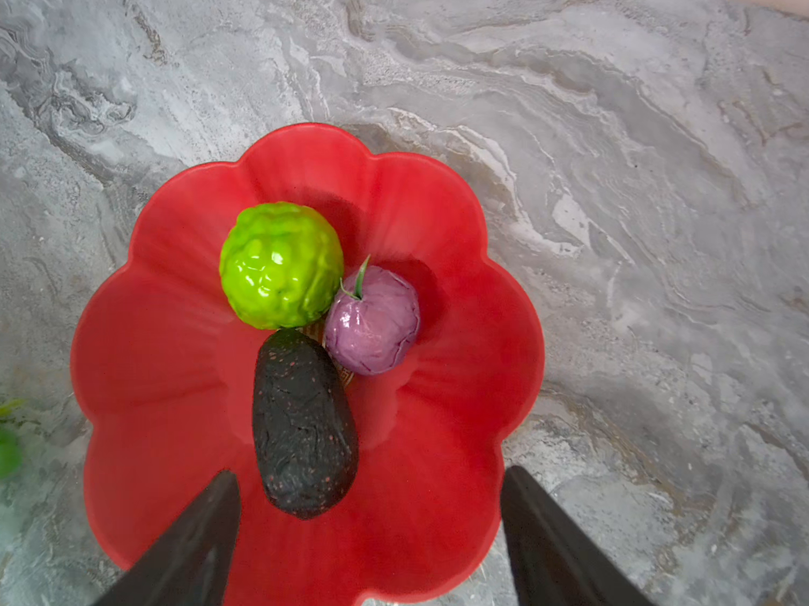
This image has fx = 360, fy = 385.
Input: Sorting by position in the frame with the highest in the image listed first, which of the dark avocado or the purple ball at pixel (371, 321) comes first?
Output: The purple ball
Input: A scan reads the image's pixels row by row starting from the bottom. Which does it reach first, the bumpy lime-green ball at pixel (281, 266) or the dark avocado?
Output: The dark avocado
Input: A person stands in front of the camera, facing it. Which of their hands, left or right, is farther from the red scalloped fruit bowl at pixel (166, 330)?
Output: Left
